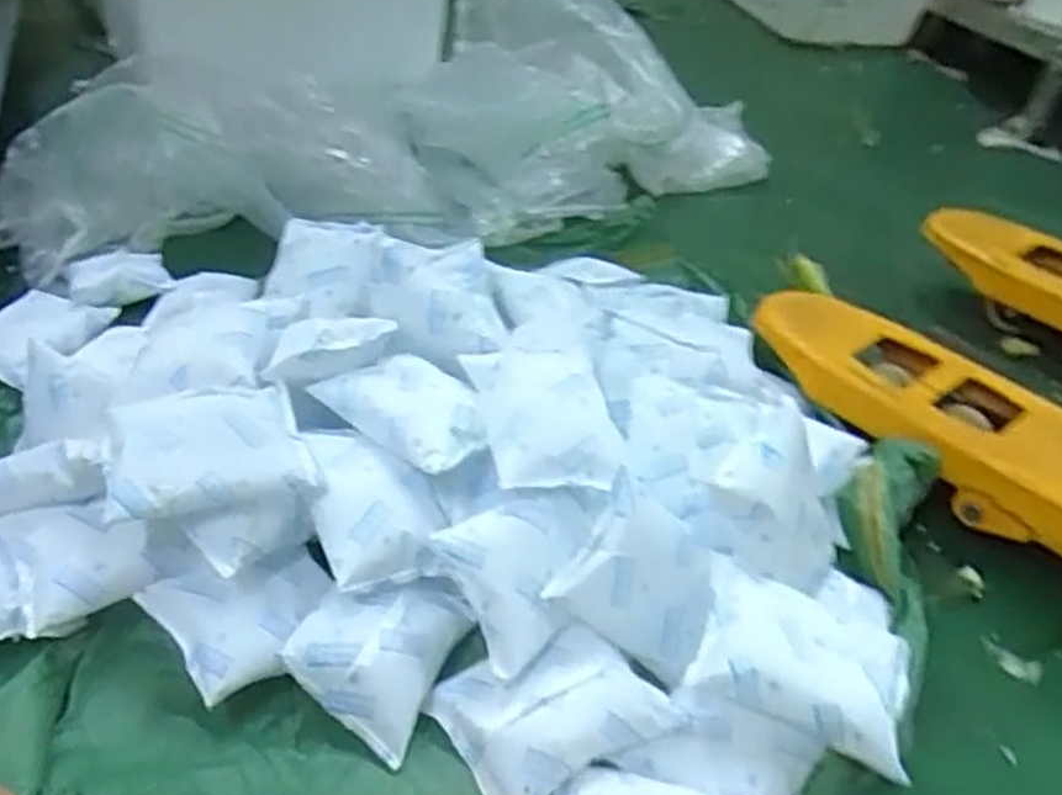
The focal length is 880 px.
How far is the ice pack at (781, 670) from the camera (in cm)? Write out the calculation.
Edges: (681, 681), (909, 783)
Real size ≈ 18.3 cm
Size in pixels = √((909 − 681)² + (783 − 681)²) = 250 px
Depth = focal length × real size / size in pixels = 880 × 18.3 / 250 = 64.4 cm
